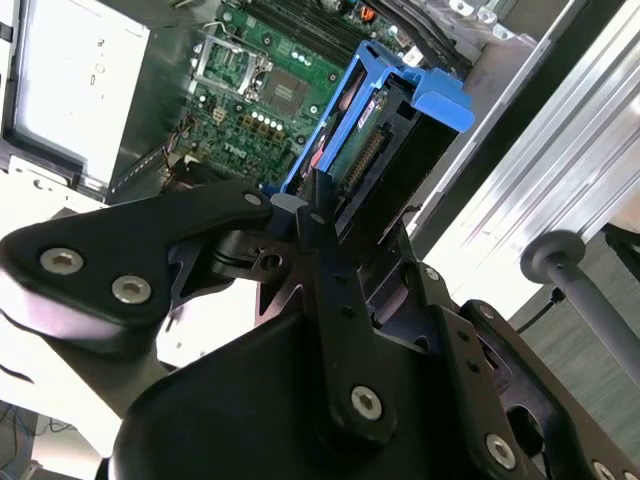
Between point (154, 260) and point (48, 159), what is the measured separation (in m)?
0.30

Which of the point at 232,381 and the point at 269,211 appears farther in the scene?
the point at 269,211

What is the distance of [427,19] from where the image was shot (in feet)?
1.03

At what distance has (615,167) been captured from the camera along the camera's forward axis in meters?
0.46

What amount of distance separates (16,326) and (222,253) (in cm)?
4.8

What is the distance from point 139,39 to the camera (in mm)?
268

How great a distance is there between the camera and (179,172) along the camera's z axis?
37.5 centimetres

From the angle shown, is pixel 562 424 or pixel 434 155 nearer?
pixel 562 424

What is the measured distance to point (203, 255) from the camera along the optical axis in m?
0.10

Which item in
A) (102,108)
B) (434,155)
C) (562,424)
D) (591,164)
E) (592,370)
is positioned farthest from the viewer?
(592,370)

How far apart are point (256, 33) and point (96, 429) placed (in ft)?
1.31

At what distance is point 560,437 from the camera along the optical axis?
8.6 cm

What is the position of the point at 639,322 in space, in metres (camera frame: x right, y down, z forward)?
(1.348, 0.357, 1.646)

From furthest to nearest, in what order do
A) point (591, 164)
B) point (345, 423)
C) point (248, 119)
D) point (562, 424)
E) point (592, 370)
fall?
point (592, 370) → point (591, 164) → point (248, 119) → point (562, 424) → point (345, 423)

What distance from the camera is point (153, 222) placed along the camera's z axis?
0.280 ft

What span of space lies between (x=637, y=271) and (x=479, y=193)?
0.67 meters

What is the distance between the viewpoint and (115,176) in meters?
0.33

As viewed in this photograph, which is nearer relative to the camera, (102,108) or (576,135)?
(102,108)

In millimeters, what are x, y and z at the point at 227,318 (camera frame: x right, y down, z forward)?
(-139, 123, 601)

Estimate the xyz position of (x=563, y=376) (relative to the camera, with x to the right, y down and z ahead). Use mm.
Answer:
(1177, 668, 1884)

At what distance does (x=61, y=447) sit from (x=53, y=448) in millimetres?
45

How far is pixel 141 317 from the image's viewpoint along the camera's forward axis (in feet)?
0.21
